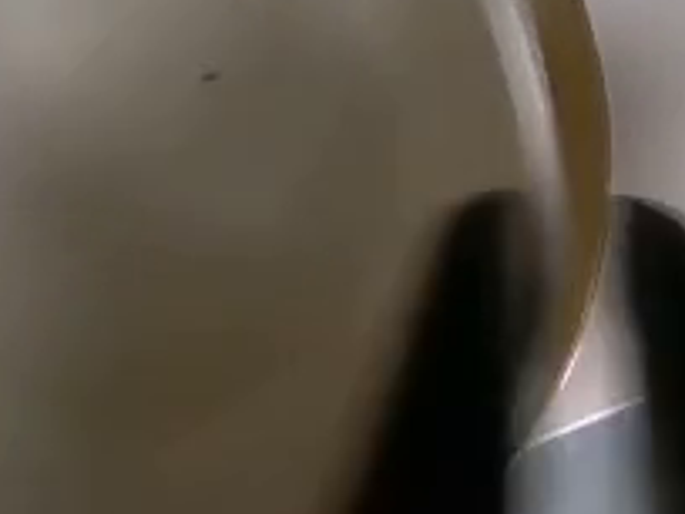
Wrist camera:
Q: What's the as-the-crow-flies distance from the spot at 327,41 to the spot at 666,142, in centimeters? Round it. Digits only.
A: 6
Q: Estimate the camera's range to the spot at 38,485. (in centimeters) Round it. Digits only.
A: 17
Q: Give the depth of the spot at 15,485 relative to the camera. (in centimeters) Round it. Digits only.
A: 17
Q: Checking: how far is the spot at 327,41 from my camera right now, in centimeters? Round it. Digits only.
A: 17
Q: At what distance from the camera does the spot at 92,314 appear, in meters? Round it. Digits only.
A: 0.18
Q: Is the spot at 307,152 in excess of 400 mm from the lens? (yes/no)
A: no
